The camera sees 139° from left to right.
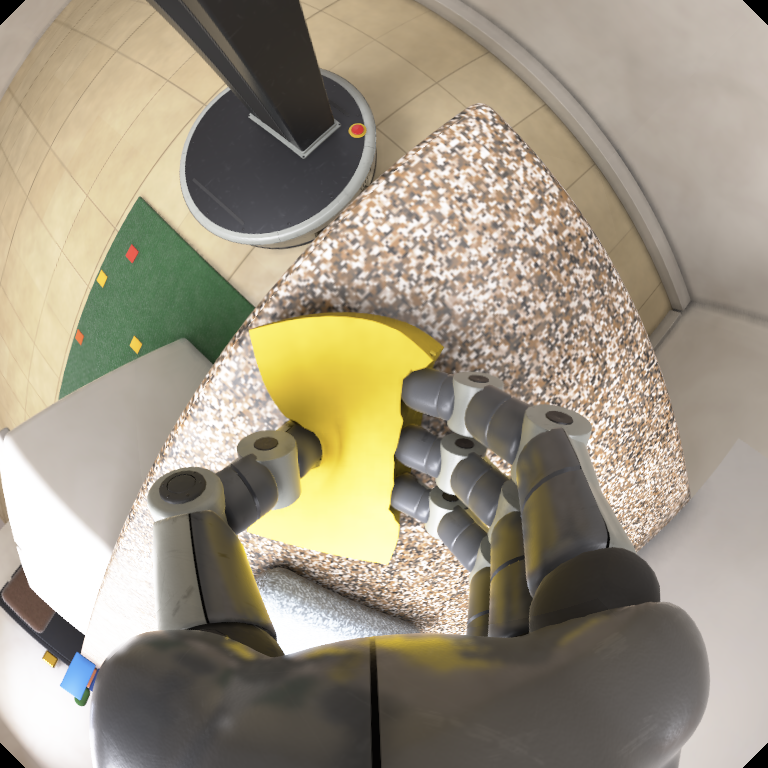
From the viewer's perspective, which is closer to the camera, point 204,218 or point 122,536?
point 122,536

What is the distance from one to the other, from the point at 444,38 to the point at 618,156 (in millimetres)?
842

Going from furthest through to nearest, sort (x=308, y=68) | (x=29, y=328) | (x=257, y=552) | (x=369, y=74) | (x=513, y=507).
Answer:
(x=29, y=328), (x=369, y=74), (x=308, y=68), (x=257, y=552), (x=513, y=507)

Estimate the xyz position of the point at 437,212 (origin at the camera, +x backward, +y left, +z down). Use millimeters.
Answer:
(-141, -27, -86)

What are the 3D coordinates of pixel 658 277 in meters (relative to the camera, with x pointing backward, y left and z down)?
(-1.040, -1.299, -0.504)

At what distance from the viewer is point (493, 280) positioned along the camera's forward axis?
0.15 metres

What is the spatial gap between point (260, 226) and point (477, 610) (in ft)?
2.96

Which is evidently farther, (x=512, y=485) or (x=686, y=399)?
(x=686, y=399)

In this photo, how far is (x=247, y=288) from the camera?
1.04m

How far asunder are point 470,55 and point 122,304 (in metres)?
1.76

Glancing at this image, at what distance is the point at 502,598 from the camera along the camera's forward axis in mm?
66

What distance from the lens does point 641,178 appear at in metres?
0.79

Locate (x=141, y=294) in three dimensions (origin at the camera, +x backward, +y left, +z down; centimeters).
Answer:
(-99.8, 99.6, -36.7)

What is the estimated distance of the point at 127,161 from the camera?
797 mm

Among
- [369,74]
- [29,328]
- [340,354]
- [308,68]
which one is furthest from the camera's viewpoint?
[29,328]

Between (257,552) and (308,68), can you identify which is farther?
(308,68)

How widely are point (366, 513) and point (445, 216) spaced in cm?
16.2

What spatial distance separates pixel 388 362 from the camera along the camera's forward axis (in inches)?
5.33

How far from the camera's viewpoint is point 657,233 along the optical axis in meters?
0.90

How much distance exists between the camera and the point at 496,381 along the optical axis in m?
0.12

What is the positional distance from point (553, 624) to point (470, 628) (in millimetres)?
69

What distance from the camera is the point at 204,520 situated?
77mm

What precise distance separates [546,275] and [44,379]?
7.649ft
